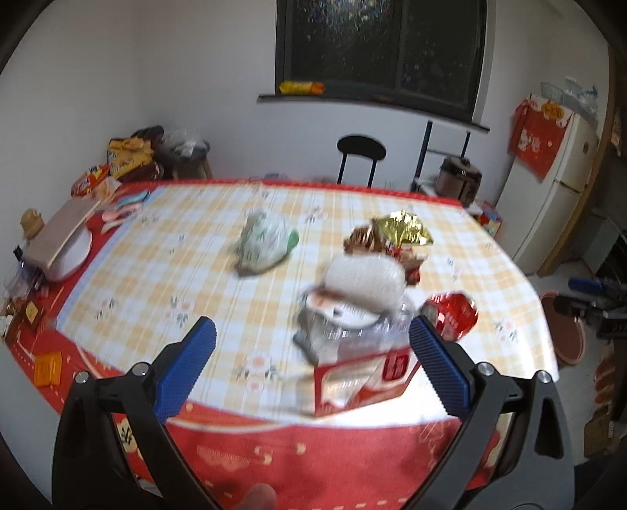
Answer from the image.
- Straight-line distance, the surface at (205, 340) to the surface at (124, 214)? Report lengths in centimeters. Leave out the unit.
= 74.1
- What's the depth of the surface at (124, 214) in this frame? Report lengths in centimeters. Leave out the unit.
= 58.1
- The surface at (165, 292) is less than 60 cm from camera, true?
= yep
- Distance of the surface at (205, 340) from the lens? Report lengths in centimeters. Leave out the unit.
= 10.0
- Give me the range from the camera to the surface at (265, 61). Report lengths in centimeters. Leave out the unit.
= 99.6
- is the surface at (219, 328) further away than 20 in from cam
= nope
